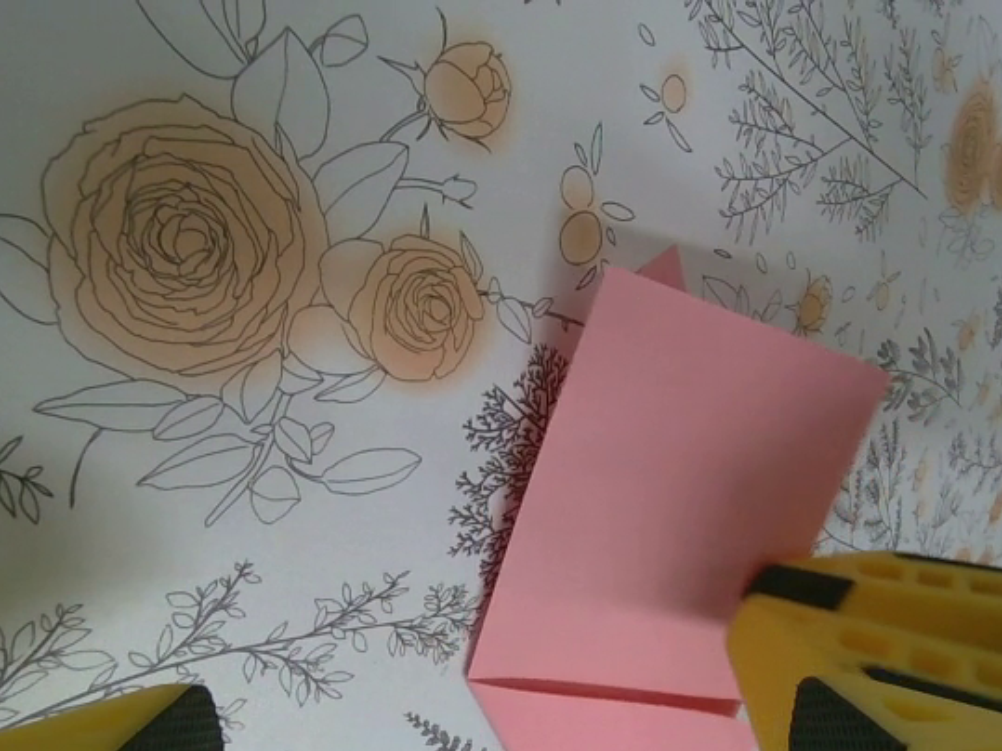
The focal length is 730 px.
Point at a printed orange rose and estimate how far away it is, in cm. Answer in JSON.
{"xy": [188, 246], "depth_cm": 10.5}
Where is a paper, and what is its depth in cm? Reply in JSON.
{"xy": [703, 435], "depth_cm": 16.7}
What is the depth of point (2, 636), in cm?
10.1
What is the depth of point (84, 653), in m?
0.108
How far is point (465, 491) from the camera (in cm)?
14.9
